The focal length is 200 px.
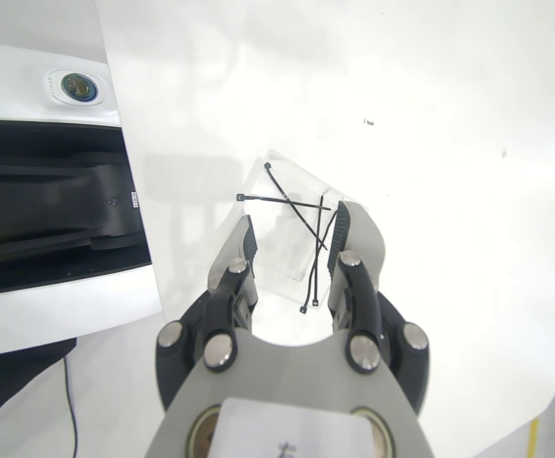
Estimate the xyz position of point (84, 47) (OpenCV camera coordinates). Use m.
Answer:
(-0.663, -0.525, 0.604)

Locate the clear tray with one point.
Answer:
(277, 253)

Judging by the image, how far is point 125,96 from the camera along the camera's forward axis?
0.138 m

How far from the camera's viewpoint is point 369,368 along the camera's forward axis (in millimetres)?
52

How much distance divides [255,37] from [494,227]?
35.6 centimetres

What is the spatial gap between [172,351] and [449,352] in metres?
0.353

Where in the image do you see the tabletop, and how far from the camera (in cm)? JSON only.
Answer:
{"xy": [390, 86], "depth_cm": 19.4}

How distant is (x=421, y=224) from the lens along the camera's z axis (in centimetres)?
22.6

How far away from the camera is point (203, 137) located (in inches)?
6.09

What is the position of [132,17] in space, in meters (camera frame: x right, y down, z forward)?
(-0.112, -0.137, 0.134)

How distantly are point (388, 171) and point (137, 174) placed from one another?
22.7cm

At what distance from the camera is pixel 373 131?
0.640ft

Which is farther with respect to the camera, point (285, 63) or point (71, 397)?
point (71, 397)

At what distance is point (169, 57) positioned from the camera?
14.3cm

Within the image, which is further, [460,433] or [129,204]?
[129,204]

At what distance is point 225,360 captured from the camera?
5.4 centimetres

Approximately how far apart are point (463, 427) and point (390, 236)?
0.348 metres

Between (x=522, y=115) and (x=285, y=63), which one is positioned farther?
(x=522, y=115)

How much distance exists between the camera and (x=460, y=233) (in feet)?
0.800
